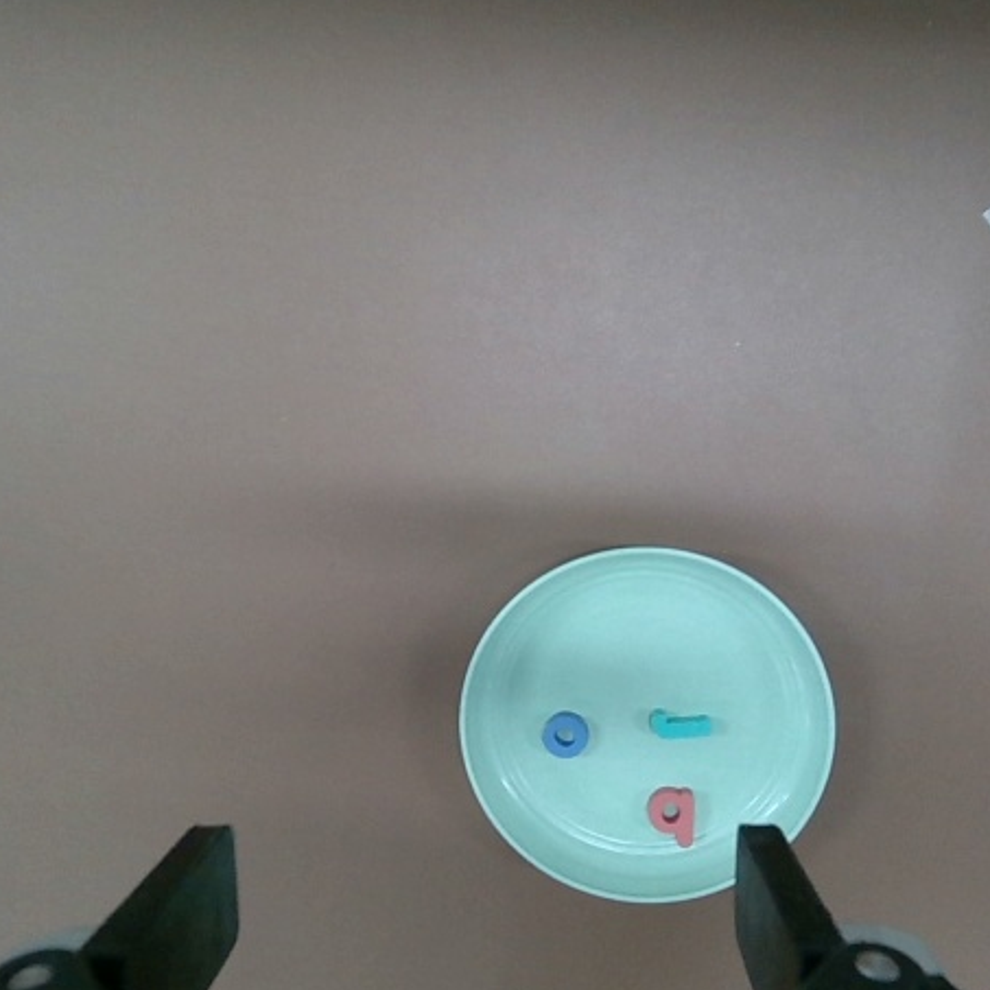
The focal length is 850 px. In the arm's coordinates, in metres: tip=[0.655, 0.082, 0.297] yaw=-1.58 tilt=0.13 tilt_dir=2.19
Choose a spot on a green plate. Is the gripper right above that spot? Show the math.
Green plate: at (787, 647)
Spot straight below the gripper: (580, 555)
Offset right in the image ≈ 0.108 m
Offset up in the image ≈ -0.052 m
Image right, in the arm's axes = (cos(yaw), sin(yaw)) = (cos(-1.58), sin(-1.58)) = (-0.009, -1.000)
Image up, in the arm's axes = (-sin(yaw), cos(yaw)) = (1.000, -0.009)
Move = offset right * image right + offset up * image up = 0.108 * (-0.009, -1.000) + (-0.052) * (1.000, -0.009) = (-0.053, -0.108) m
Target = tip + move = (0.655, 0.082) + (-0.053, -0.108) = (0.602, -0.026) m
Length of the move = sqrt((-0.053)^2 + (-0.108)^2) = 0.120 m
Lined up (within 0.02 m)? 0.120 >= 0.02, so no
